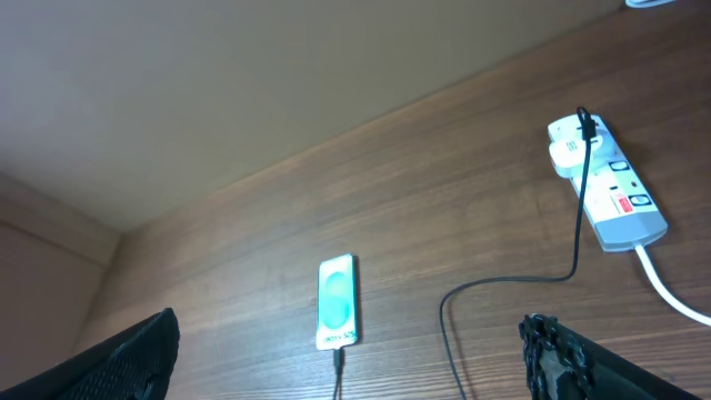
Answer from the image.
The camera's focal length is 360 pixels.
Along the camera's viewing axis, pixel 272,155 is 853 mm out.
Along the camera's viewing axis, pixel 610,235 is 412 mm out.
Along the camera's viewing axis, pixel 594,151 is 441 mm out.
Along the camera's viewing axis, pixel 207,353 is 656 mm out.
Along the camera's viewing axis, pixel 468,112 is 654 mm out.
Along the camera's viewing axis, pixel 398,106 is 756 mm out.
